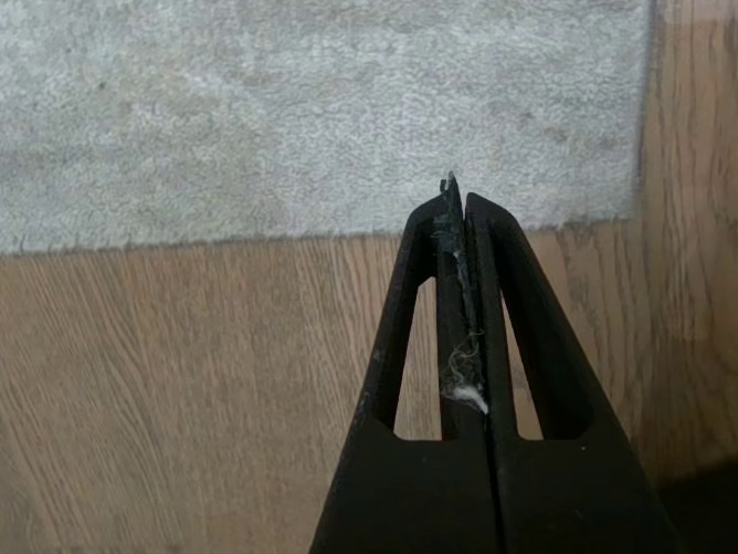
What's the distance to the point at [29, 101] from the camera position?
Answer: 45.9 cm.
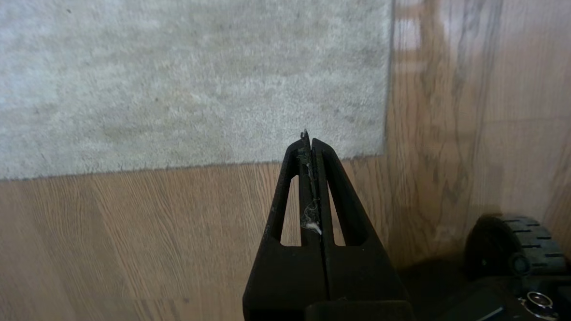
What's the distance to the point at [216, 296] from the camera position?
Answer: 61.1 cm.
